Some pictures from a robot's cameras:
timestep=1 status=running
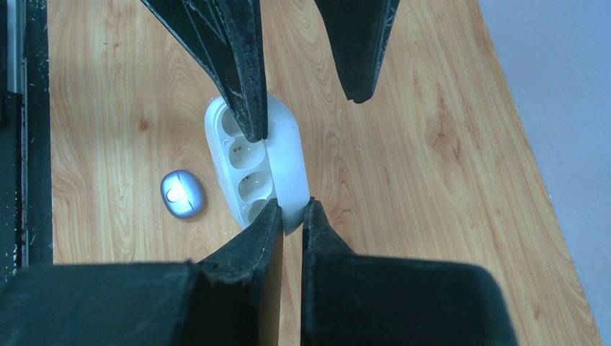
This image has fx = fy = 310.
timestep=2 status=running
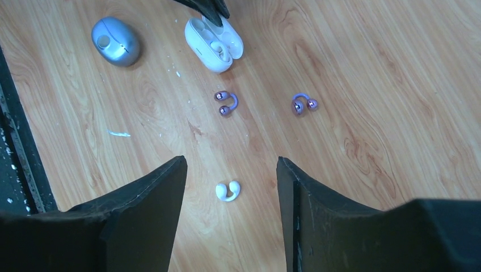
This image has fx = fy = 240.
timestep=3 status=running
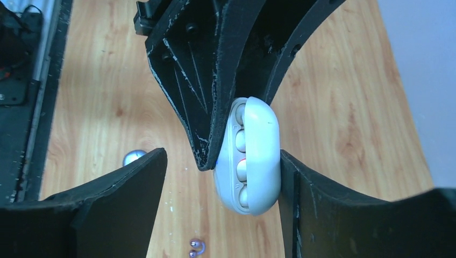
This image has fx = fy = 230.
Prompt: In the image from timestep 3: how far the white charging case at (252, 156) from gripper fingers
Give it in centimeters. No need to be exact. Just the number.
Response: 3

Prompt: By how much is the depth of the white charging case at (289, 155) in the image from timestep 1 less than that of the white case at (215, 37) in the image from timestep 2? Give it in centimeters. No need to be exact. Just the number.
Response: 15

